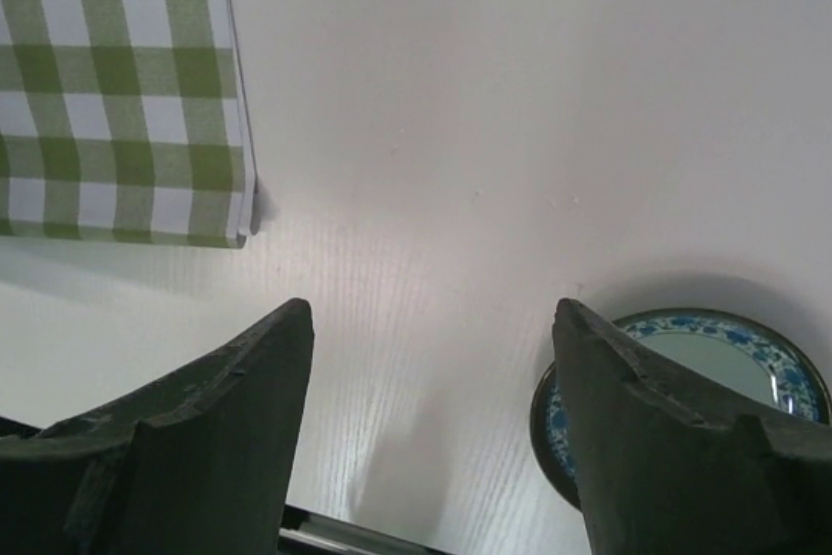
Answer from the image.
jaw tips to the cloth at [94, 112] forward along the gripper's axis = 18.3 centimeters
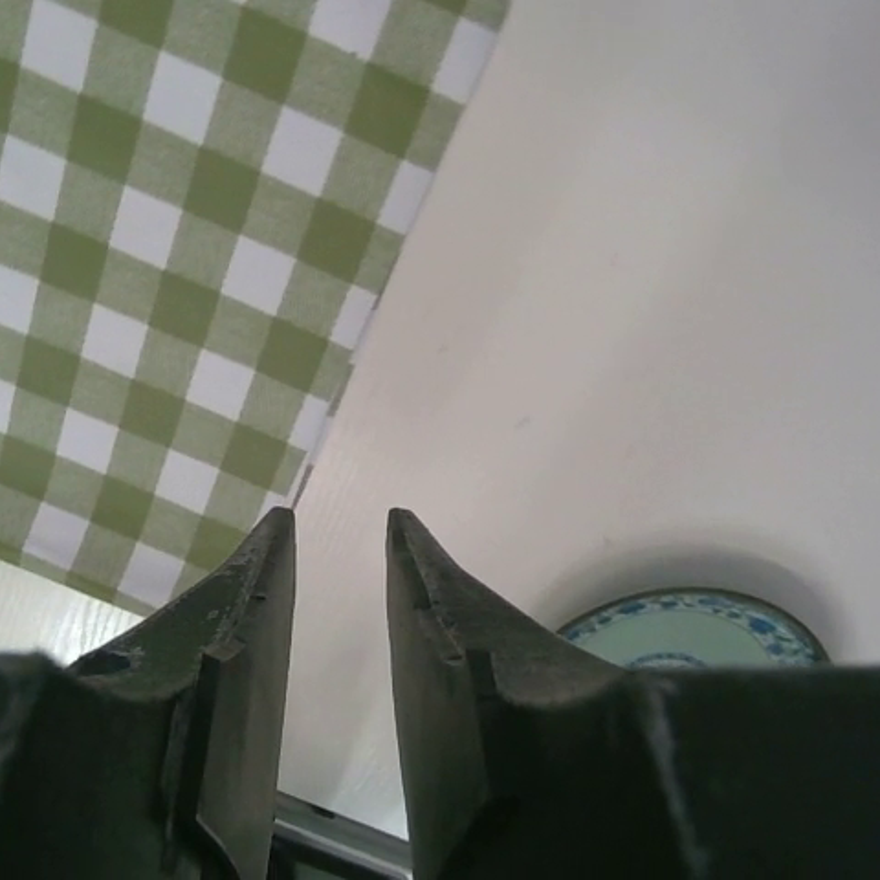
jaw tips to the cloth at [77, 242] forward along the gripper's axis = 16.1 centimeters
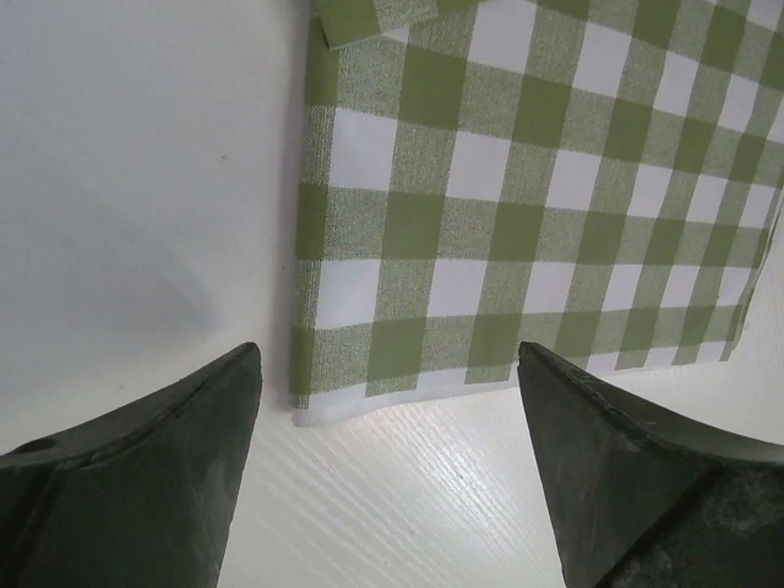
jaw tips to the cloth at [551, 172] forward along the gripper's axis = 8.6 centimeters
